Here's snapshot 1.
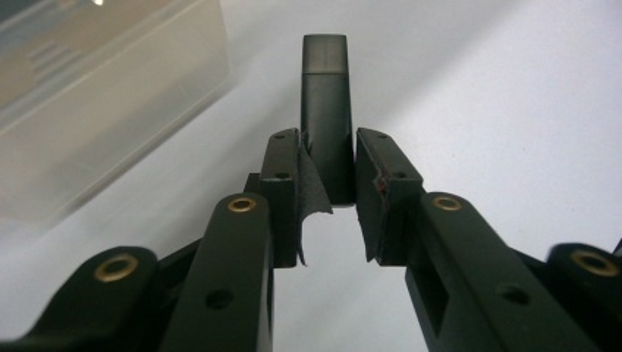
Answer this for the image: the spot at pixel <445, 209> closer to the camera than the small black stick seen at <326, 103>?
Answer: Yes.
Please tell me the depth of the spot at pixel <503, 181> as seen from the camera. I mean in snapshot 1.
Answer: 187 mm.
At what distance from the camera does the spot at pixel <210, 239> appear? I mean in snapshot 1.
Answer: 65 mm.
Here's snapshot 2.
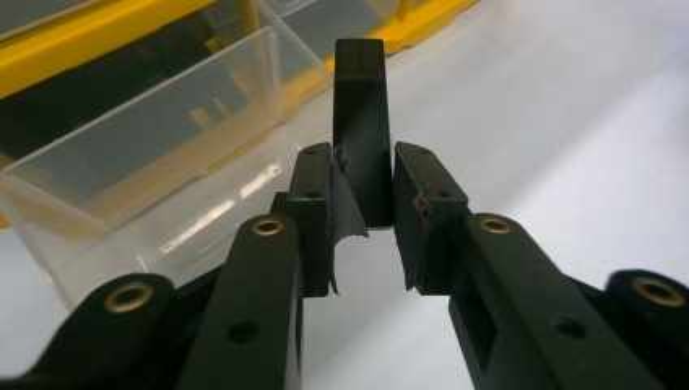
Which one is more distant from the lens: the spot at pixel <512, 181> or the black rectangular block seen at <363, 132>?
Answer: The spot at pixel <512, 181>.
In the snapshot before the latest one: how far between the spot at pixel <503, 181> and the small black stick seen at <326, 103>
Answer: 141 mm.
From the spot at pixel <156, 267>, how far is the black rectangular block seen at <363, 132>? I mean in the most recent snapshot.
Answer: 168 mm.
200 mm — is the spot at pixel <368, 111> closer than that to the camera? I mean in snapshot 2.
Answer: Yes.
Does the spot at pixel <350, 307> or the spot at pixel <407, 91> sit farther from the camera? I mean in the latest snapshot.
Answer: The spot at pixel <407, 91>.
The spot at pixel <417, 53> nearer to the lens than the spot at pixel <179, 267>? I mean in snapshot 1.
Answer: No.
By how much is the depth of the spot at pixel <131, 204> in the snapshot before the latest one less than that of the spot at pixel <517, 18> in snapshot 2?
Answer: 152 mm.
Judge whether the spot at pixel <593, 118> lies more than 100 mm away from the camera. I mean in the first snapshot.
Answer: Yes.
